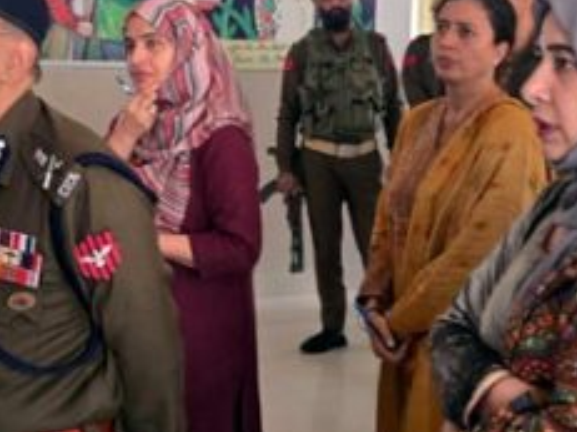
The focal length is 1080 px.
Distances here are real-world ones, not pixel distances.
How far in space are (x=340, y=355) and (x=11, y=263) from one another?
356cm

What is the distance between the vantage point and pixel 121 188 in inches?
67.9

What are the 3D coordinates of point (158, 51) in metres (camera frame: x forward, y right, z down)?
(2.41, -0.30, -0.37)

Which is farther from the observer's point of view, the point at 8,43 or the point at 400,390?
the point at 400,390

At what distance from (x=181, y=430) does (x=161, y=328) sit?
22cm

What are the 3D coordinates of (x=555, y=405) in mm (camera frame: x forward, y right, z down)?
(1289, 299, 215)

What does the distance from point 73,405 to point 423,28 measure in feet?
20.9

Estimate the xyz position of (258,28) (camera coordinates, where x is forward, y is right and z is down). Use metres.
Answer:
(5.56, -0.16, -0.97)

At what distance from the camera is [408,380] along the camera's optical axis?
2423mm

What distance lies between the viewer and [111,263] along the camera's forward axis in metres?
1.67

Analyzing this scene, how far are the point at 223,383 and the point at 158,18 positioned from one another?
0.84 meters

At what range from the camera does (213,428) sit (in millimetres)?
2455

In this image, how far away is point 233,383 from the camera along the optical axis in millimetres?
2463

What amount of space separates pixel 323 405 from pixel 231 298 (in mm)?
2059

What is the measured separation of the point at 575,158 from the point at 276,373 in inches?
136

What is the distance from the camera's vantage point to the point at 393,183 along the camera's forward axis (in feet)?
8.62

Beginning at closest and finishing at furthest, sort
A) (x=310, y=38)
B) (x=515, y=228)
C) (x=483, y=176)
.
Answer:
(x=515, y=228) → (x=483, y=176) → (x=310, y=38)

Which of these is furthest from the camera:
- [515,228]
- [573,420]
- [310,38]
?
[310,38]

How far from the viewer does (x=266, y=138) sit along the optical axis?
5730 mm

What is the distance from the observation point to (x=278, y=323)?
555 centimetres

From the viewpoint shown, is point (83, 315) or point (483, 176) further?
point (483, 176)

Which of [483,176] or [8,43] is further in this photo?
[483,176]

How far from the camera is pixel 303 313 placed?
18.9 ft
